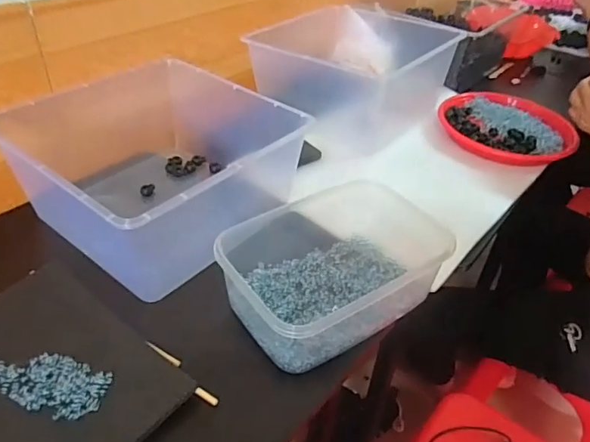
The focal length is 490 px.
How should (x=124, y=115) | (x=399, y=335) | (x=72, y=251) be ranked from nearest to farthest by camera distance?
(x=72, y=251) < (x=124, y=115) < (x=399, y=335)

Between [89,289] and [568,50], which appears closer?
[89,289]

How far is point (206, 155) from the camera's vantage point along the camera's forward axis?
0.829m

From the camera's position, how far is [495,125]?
36.32 inches

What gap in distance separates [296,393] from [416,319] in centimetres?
75.3

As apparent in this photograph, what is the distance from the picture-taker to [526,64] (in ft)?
3.964

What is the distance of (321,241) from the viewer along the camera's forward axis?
66.1 cm

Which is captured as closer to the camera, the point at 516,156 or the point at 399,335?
the point at 516,156

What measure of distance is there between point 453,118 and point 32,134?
69.5 centimetres

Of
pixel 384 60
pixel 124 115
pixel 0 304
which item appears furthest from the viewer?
pixel 384 60

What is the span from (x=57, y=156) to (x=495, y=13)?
1251mm

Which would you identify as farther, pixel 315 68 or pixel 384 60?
pixel 384 60

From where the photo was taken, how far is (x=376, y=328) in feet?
1.766

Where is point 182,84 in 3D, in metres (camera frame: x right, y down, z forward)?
(-0.177, -0.216, 0.773)

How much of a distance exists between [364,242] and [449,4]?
1.239 meters

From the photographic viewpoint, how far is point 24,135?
642 millimetres

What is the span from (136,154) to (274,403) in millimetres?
464

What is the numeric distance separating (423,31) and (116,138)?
2.047 feet

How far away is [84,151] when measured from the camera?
730mm

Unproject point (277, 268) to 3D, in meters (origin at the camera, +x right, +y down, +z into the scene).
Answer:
(-0.022, 0.058, 0.598)

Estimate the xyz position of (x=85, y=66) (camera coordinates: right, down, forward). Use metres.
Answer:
(-0.290, -0.215, 0.678)

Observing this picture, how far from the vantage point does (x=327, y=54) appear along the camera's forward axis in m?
1.071

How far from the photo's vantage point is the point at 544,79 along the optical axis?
1203 millimetres
